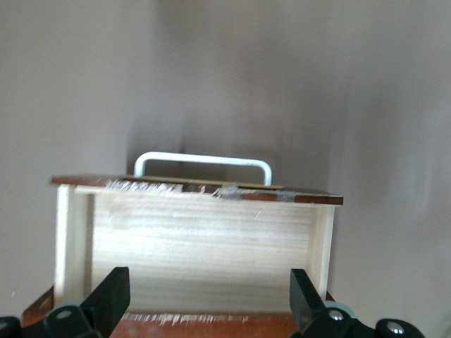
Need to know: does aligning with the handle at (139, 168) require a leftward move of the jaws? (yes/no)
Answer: Yes.
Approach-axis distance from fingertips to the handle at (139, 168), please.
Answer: Approx. 271 mm.
